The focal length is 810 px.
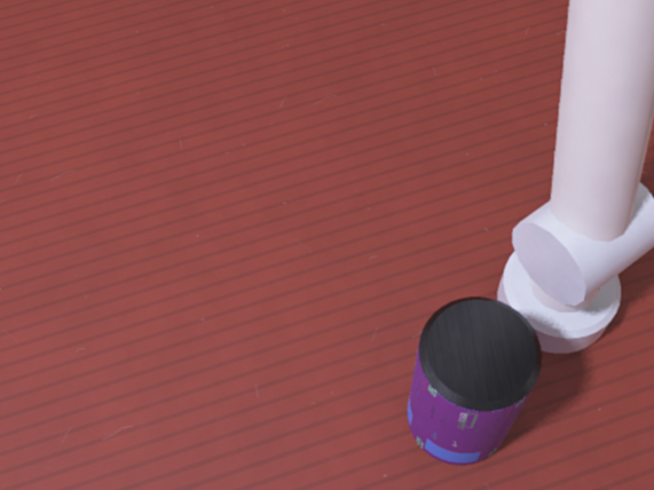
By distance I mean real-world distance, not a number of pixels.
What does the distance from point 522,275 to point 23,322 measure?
35.6 centimetres

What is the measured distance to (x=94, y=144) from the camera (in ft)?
2.168

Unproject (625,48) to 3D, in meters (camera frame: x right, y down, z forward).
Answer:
(0.130, -0.086, 0.355)

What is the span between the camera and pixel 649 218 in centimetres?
47.1

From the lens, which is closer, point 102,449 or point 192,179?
point 102,449

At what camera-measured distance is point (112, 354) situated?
1.873ft

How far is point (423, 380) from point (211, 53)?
0.387 m

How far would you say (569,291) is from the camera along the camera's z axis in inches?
18.89

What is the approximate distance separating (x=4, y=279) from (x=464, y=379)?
36.2 centimetres

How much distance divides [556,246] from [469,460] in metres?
0.149

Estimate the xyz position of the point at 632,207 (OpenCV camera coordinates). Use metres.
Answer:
(0.172, -0.021, 0.457)

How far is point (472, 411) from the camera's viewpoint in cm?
42.4

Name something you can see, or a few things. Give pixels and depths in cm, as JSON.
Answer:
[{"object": "can", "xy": [471, 378], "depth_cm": 42.6}]

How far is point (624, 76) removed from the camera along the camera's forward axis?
367mm

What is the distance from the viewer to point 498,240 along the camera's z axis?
1.985ft

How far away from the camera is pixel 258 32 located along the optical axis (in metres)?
0.714
